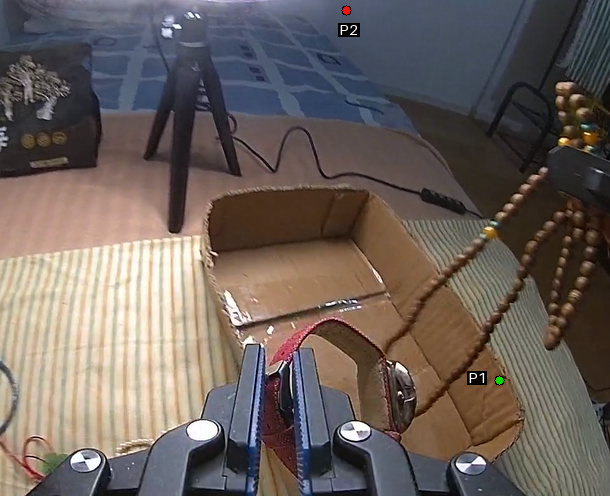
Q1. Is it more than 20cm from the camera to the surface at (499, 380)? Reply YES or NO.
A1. YES

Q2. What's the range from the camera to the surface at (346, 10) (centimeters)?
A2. 141.9

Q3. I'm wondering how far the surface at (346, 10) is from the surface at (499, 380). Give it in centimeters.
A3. 164.0

